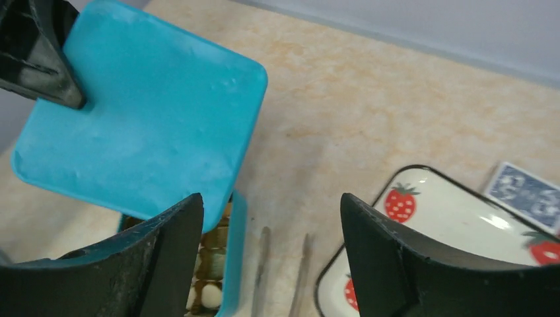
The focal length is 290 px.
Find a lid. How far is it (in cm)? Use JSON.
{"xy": [137, 151], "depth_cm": 25.4}
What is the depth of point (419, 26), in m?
0.51
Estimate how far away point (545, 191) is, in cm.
38.9
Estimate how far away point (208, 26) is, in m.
0.67
